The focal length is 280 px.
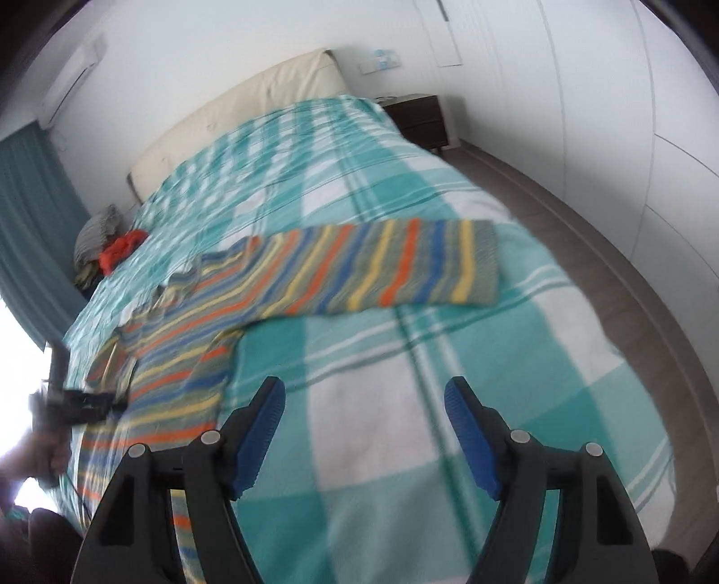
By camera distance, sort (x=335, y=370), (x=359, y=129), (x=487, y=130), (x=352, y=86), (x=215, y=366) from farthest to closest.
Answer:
(x=352, y=86) → (x=487, y=130) → (x=359, y=129) → (x=215, y=366) → (x=335, y=370)

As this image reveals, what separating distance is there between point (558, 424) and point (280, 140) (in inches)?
54.07

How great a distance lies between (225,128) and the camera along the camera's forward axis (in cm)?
125.7

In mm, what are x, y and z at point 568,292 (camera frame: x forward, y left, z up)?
(179, -167, 12)

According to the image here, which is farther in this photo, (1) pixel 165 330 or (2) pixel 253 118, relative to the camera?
(2) pixel 253 118

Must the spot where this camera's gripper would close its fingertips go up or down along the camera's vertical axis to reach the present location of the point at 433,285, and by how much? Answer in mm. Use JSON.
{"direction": "up", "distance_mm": 55}

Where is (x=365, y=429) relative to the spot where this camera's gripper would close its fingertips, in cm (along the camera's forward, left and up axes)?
(4.0, 0.0, -4.4)

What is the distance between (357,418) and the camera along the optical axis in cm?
17.6

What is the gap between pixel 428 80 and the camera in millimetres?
1337

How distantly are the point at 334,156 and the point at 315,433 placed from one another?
0.586m

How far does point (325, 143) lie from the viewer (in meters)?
0.774

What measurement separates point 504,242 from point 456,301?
0.295 feet

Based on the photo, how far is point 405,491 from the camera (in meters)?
0.133

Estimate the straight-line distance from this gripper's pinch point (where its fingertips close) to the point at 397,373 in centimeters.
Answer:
6.1

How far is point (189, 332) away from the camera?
31.2cm

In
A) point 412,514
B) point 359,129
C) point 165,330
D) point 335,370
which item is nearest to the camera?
point 412,514

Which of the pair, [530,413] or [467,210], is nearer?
[530,413]

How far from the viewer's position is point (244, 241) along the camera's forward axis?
403 mm

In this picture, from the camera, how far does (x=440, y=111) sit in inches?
48.35

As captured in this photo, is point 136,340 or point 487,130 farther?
point 487,130

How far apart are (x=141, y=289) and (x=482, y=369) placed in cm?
72.0

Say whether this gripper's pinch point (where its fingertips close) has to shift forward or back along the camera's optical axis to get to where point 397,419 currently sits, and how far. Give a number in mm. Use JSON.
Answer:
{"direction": "forward", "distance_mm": 36}

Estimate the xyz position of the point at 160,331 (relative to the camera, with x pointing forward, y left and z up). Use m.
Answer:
(0.347, 0.322, -0.038)

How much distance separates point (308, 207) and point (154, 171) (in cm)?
186.1

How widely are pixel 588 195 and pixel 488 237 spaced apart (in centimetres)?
87.2

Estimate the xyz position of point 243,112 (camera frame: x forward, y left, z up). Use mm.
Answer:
(1222, 718, 1165)

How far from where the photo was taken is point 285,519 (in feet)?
0.455
